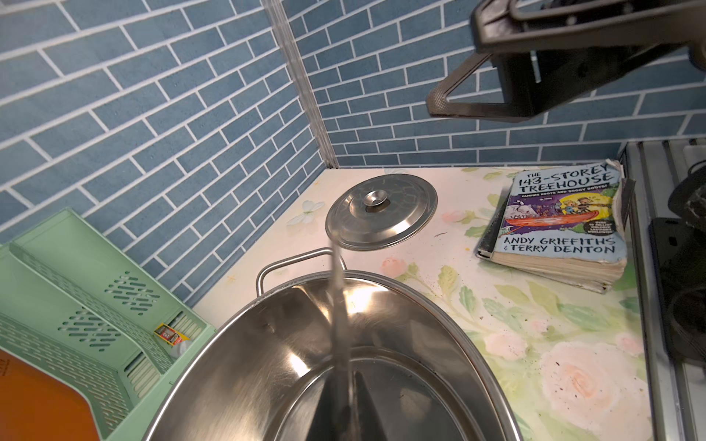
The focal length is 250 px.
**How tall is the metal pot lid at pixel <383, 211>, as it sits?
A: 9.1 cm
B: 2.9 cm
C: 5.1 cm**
B

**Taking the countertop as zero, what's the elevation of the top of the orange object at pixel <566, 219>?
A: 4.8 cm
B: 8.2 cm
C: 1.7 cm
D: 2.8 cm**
A

